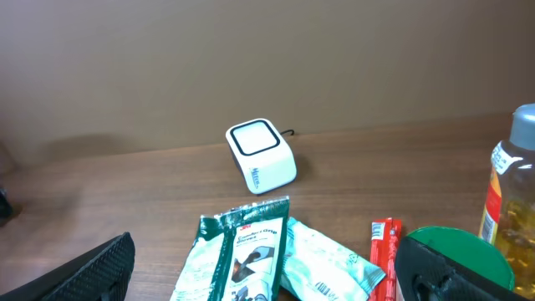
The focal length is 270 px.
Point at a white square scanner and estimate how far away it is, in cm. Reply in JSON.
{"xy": [262, 155], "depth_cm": 44.3}
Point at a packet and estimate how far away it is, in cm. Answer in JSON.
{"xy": [232, 267], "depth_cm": 29.2}
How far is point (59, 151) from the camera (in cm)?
81.8
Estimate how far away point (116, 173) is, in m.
0.66
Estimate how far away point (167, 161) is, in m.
0.65
